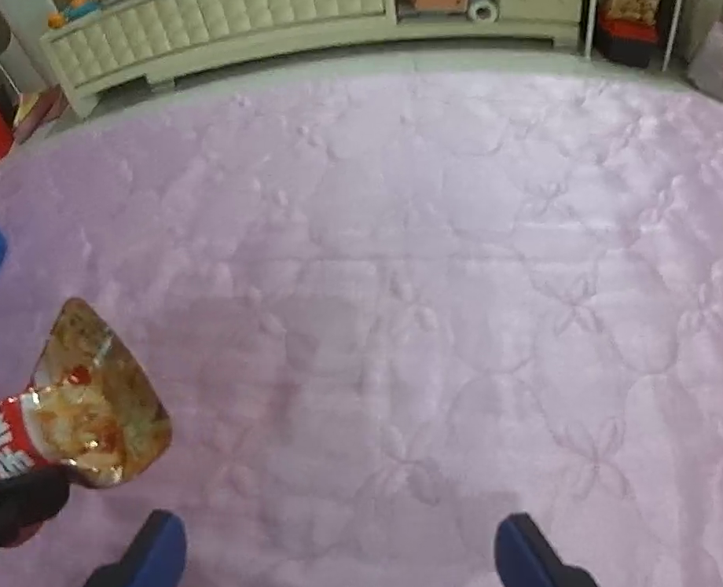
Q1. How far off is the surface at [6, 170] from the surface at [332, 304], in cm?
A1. 42.9

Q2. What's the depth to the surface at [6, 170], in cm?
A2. 40.2

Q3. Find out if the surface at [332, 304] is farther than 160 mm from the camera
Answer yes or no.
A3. Yes.

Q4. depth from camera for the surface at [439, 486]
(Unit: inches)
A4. 6.5

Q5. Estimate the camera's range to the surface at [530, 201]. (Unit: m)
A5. 0.253

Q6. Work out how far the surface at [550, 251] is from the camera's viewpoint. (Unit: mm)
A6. 229

